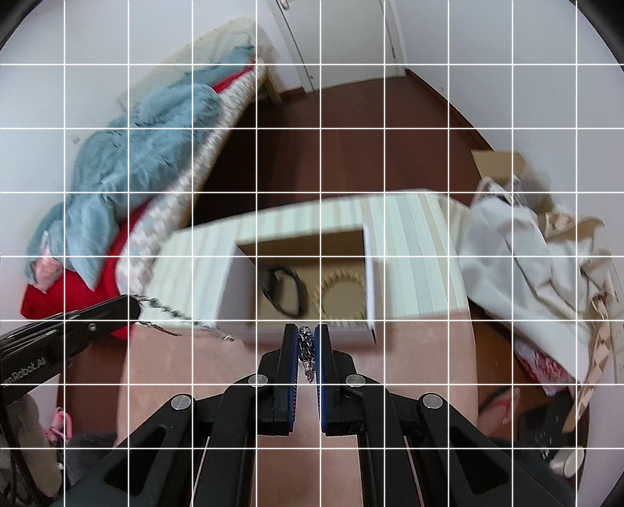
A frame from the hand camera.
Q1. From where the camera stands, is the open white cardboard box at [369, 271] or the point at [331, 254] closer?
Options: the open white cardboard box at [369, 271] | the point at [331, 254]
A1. the open white cardboard box at [369, 271]

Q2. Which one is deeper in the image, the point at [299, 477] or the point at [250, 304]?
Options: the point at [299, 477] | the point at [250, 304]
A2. the point at [250, 304]

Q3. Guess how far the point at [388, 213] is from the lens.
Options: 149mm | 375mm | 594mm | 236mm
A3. 375mm

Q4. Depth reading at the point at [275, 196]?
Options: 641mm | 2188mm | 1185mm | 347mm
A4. 1185mm

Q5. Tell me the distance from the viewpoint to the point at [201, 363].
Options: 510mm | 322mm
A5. 322mm

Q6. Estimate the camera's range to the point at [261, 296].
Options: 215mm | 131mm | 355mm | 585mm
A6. 355mm

